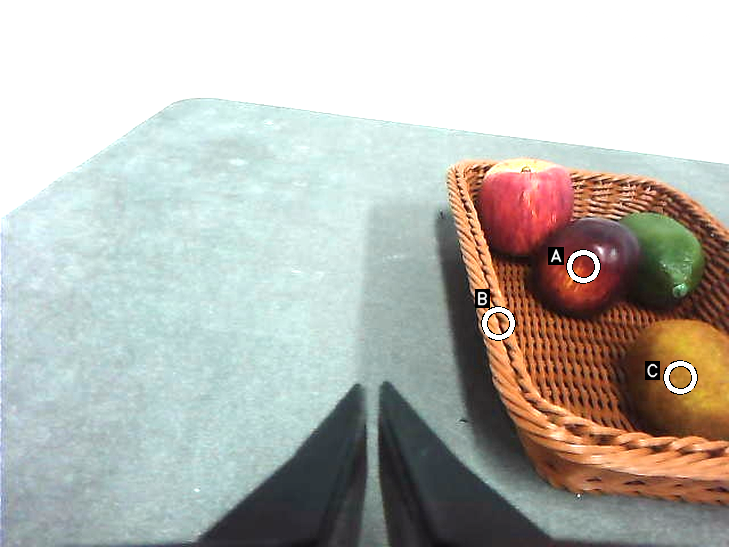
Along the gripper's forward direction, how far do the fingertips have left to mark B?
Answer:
Something like 119 mm.
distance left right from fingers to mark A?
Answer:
It's 128 mm to the right.
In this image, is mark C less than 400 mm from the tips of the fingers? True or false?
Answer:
True
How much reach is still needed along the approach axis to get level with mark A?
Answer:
About 195 mm, forward only.
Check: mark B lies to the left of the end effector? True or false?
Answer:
False
